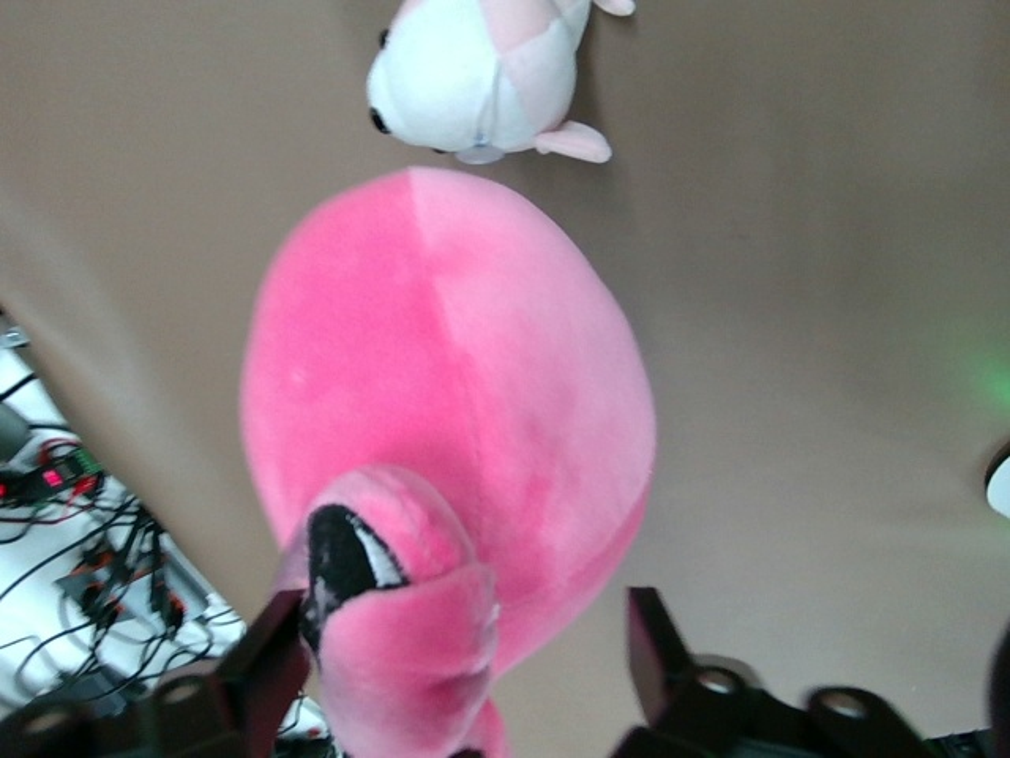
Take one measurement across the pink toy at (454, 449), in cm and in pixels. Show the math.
Actual size ≈ 14.9 cm
Edge pixels: (394, 175), (503, 671)
Size in pixels = sqrt((503 - 394)^2 + (671 - 175)^2) = 508 px
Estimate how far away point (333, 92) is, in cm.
45.1
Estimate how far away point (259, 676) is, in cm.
12.1
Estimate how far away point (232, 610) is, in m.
0.755
